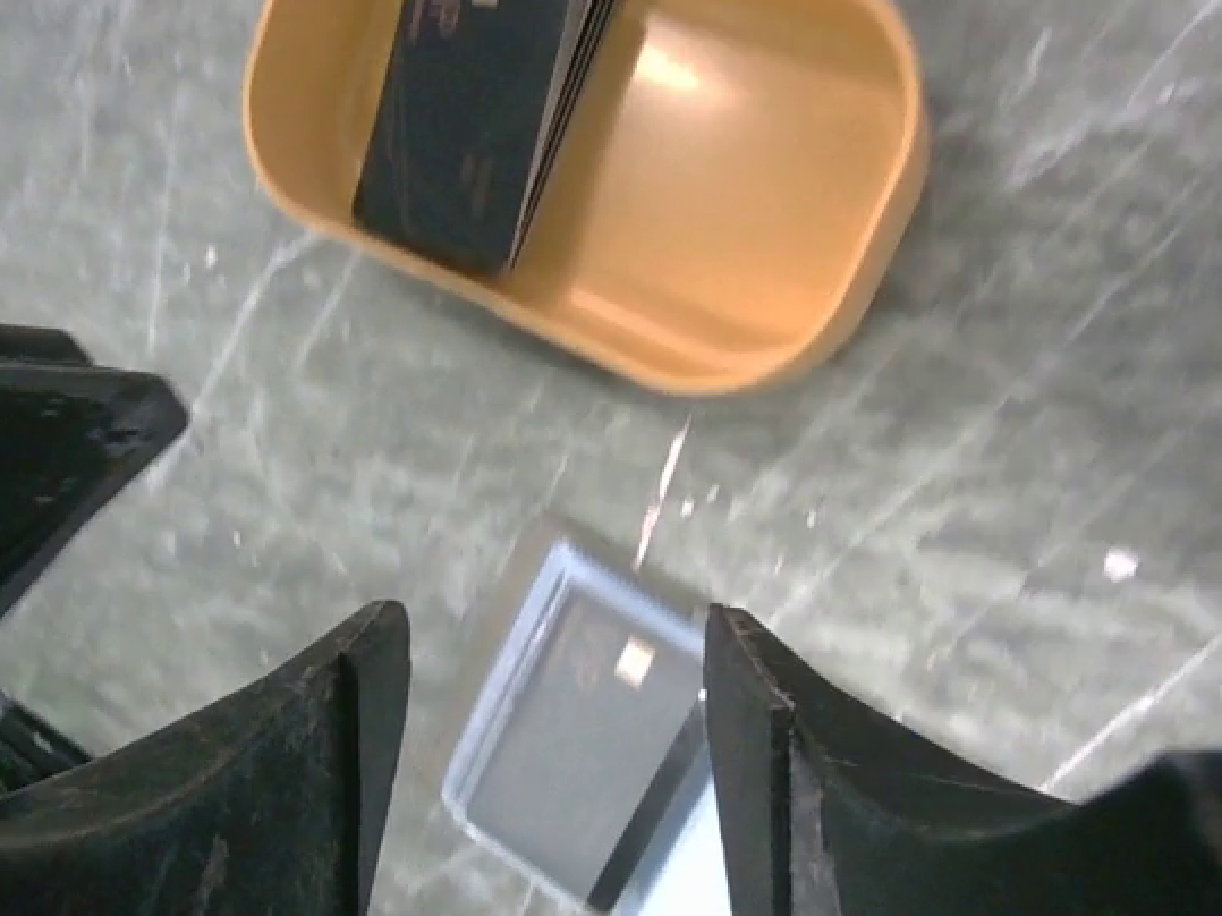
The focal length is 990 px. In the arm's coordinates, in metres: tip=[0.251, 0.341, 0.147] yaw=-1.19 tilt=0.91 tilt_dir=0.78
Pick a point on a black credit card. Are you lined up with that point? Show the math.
Black credit card: at (499, 30)
Going straight down, the gripper lands at: (796, 553)
Error right in the image ≈ -0.077 m
Error up in the image ≈ 0.145 m
Image right, in the arm's axes = (cos(yaw), sin(yaw)) = (cos(-1.19), sin(-1.19)) = (0.372, -0.928)
Image up, in the arm's axes = (-sin(yaw), cos(yaw)) = (0.928, 0.372)
Move = error right × image right + error up × image up = -0.077 × (0.372, -0.928) + 0.145 × (0.928, 0.372) = (0.106, 0.125) m
New position = tip + move = (0.251, 0.341) + (0.106, 0.125) = (0.357, 0.466) m
Length of the move = √(0.106² + 0.125²) = 0.164 m
Lined up (within 0.02 m)? 0.164 ≥ 0.02, so no
